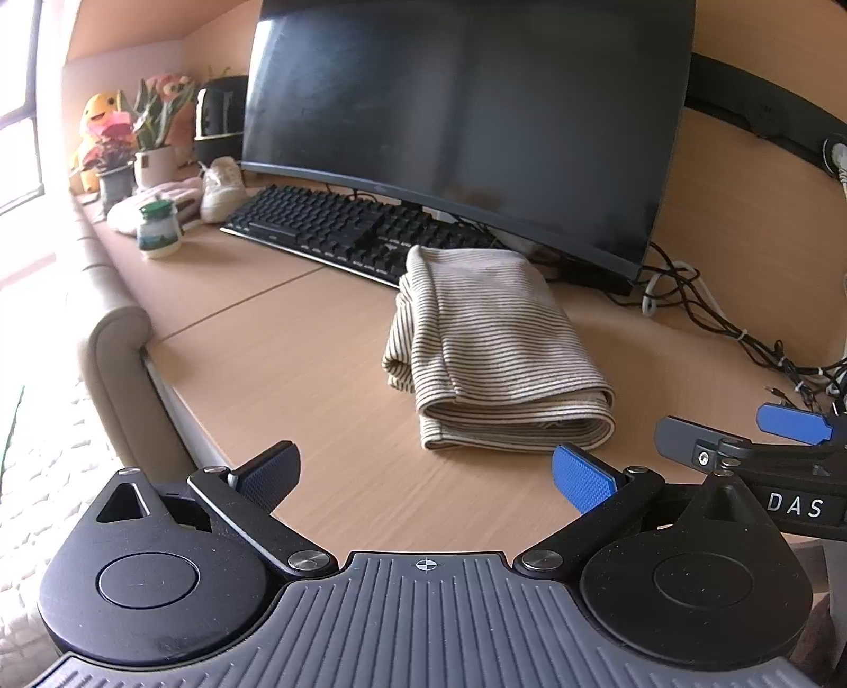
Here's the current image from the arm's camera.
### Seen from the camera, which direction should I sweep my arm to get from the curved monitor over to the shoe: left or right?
left

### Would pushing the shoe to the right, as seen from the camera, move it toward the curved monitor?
yes

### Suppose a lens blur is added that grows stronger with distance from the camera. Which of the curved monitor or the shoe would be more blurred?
the shoe

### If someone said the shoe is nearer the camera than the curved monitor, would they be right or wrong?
wrong

